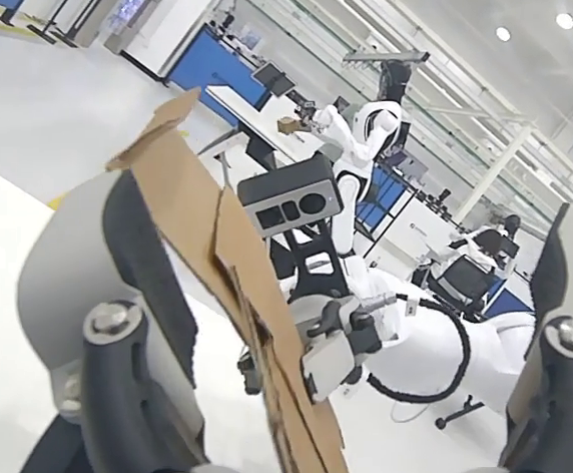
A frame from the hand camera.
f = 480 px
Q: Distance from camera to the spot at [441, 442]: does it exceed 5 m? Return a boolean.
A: False
